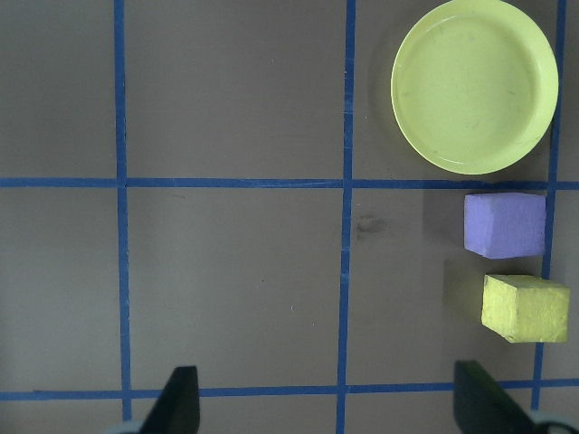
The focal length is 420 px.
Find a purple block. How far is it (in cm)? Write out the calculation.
Position in the image: (503, 221)
Edge pixels: (504, 193), (504, 258)
Apparent size = 258 - 193 = 65 px
Real size ≈ 6.6 cm
Depth = focal length × real size / apparent size = 420 × 6.6 / 65 = 42.6 cm
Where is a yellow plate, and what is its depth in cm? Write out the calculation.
Position in the image: (475, 81)
Edge pixels: (391, 87), (557, 87)
Apparent size = 557 - 391 = 166 px
Real size ≈ 18.2 cm
Depth = focal length × real size / apparent size = 420 × 18.2 / 166 = 46.0 cm
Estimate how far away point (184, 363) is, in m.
0.471
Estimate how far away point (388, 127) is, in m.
0.459
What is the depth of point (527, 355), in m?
0.499
